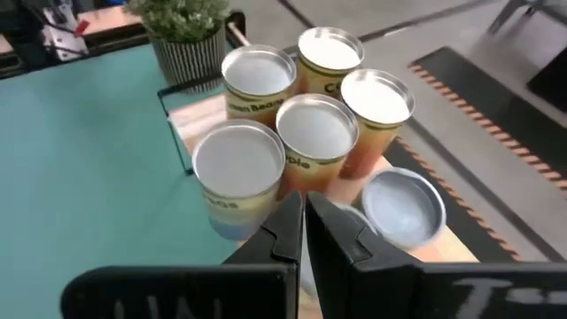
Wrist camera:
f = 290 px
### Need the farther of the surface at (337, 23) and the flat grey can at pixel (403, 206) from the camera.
the surface at (337, 23)

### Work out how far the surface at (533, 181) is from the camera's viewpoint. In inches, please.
~61.9 inches

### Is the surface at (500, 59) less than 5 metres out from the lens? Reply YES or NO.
YES

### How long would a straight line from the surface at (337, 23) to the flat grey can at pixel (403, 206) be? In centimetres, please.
~233.6 centimetres

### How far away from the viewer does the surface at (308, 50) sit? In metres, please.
~0.284 metres

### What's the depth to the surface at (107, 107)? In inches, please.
~20.7 inches

